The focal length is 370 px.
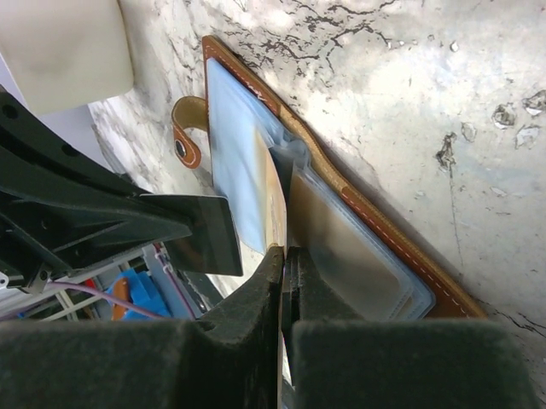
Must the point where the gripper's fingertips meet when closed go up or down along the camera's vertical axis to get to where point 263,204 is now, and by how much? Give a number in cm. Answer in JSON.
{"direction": "up", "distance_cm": 1.9}

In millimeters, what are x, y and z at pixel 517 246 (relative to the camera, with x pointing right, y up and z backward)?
(57, -10, -80)

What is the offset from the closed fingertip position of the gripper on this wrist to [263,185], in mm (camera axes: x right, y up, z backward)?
(-11, 28, -22)

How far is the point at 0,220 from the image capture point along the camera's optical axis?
0.674 ft

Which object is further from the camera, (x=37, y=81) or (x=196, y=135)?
(x=37, y=81)

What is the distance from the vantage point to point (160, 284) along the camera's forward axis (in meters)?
0.87

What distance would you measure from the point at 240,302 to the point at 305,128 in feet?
0.23

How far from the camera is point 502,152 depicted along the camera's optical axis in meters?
0.07

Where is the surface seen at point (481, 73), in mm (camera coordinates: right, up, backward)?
(43, 27, -73)

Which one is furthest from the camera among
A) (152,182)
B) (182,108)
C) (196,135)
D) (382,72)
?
(152,182)

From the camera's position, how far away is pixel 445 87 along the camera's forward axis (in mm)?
81

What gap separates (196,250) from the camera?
260 mm

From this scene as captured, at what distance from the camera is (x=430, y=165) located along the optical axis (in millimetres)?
93

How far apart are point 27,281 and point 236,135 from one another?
0.513ft

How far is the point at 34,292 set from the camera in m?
0.23

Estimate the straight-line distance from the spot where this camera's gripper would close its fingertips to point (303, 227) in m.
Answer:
0.01

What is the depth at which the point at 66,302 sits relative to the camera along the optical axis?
2.63 m

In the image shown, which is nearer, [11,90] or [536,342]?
[536,342]

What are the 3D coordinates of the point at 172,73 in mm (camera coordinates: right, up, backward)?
(-62, 82, -237)

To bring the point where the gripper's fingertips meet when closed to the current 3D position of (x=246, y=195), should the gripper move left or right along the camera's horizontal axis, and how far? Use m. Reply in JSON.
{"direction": "left", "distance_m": 0.021}

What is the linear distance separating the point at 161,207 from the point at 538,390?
207 millimetres

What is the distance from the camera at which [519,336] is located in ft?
0.29

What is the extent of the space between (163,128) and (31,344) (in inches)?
11.56

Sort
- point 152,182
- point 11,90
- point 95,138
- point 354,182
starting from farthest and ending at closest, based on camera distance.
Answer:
point 95,138 → point 11,90 → point 152,182 → point 354,182

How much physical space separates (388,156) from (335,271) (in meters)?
0.05

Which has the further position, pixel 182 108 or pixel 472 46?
pixel 182 108

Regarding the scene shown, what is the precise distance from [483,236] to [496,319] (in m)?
0.03
